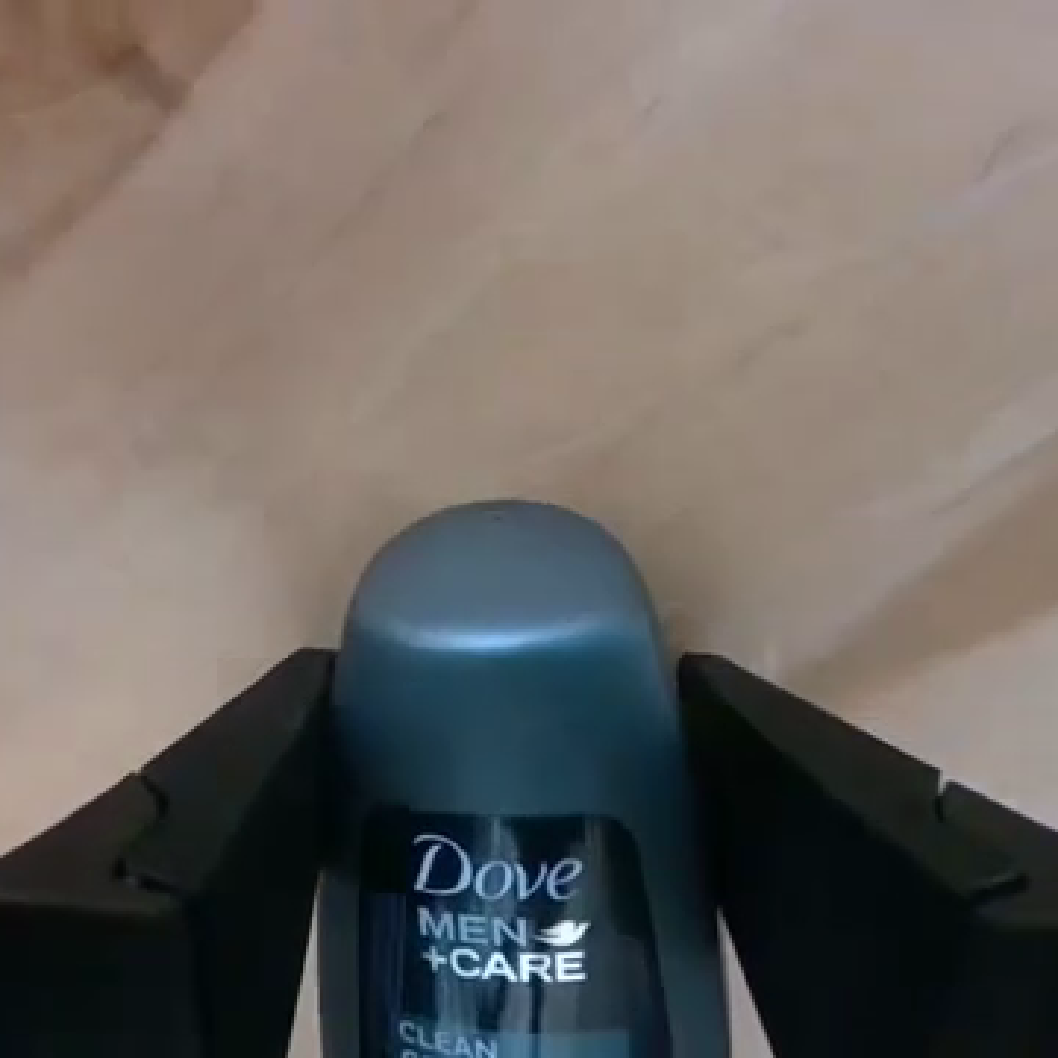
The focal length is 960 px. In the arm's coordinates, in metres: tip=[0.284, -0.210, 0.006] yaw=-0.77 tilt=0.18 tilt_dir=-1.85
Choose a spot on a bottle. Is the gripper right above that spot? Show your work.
Bottle: pixel (501, 768)
Going straight down, the gripper lands at: (499, 703)
Error right in the image ≈ -0.005 m
Error up in the image ≈ 0.014 m, ignoring height (the point only appears below the landing spot because of the viewpoint)
Image right, in the arm's axes = (cos(yaw), sin(yaw)) = (cos(-0.77), sin(-0.77)) = (0.718, -0.696)
Image up, in the arm's axes = (-sin(yaw), cos(yaw)) = (0.696, 0.718)
Move = error right * image right + error up * image up = -0.005 * (0.718, -0.696) + 0.014 * (0.696, 0.718) = (0.006, 0.014) m
New position = tip + move = (0.284, -0.210) + (0.006, 0.014) = (0.290, -0.196) m
Distance to move = sqrt(0.006^2 + 0.014^2) = 0.015 m
Lined up (within 0.02 m)? 0.015 < 0.02, so yes
